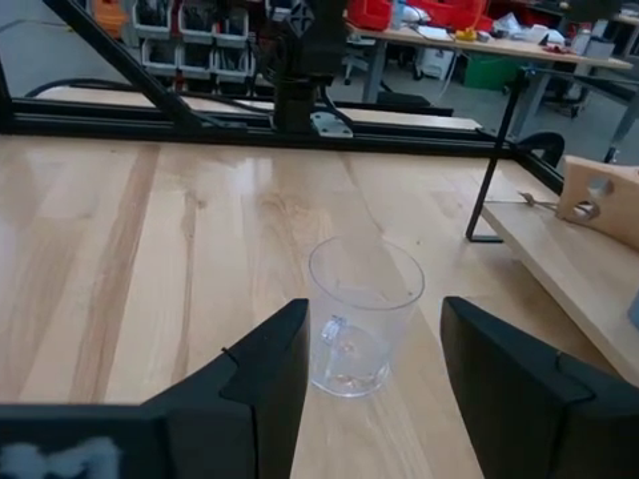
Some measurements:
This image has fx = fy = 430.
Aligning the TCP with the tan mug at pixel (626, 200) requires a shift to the right.
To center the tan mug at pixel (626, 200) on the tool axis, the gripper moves 0.266 meters to the right and 0.050 meters down.
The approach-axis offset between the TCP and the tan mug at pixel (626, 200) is 0.296 meters.
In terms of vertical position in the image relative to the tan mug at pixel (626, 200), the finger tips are further down.
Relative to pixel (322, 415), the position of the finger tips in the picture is higher.
